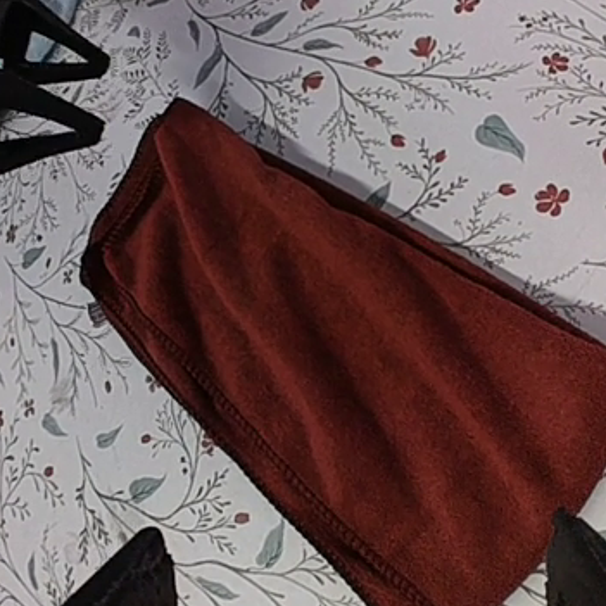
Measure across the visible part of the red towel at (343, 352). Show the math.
Real span ~ 14.9 cm
Edge pixels: (261, 488), (417, 233)
Span in pixels = sqrt((417 - 261)**2 + (488 - 233)**2) = 299 px
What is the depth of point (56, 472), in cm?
35.2
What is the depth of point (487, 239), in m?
0.280
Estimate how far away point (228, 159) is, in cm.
34.7
